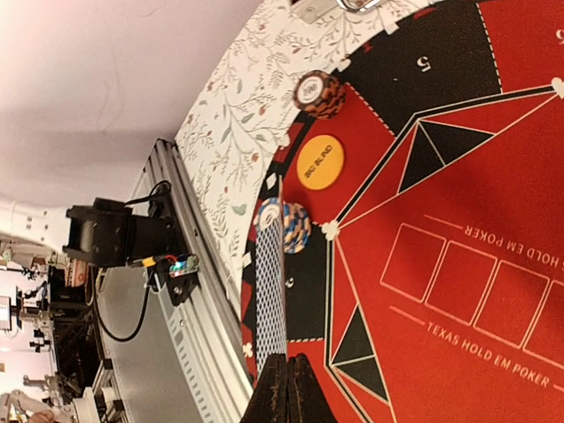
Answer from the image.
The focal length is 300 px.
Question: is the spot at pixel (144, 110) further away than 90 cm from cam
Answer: Nope

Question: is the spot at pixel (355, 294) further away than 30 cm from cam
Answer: Nope

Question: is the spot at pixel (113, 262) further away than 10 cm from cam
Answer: Yep

